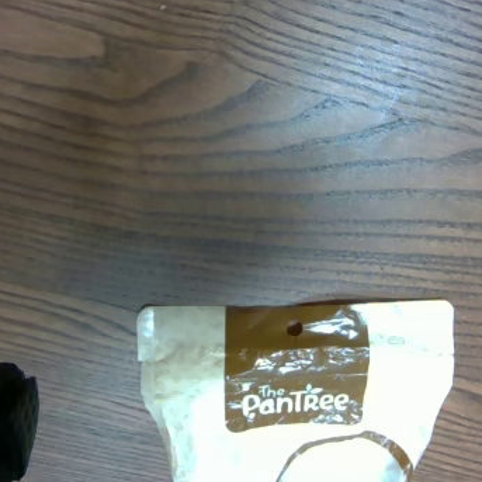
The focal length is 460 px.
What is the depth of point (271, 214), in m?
0.212
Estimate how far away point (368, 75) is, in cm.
19.5
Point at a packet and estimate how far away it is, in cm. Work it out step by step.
Position in the image: (294, 391)
Edge pixels: (143, 397), (448, 390)
Apparent size = sqrt((448 - 143)^2 + (397 - 390)^2) = 305 px
Real size ≈ 15.4 cm
Distance = focal length * real size / apparent size = 460 * 15.4 / 305 = 23.2 cm
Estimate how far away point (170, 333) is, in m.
0.224
